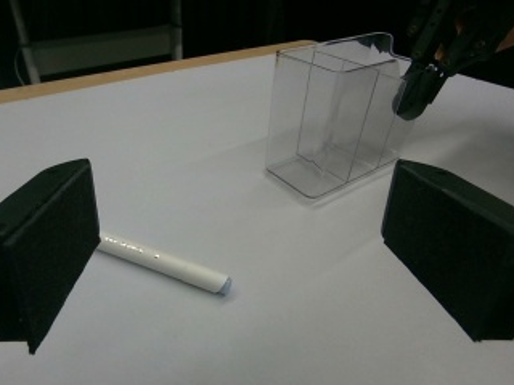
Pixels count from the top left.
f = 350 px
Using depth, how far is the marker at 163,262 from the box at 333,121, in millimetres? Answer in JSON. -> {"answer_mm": 147}
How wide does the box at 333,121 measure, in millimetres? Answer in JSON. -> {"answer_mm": 95}
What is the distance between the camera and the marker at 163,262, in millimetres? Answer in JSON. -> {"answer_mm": 220}
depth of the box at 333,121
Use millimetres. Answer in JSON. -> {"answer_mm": 236}
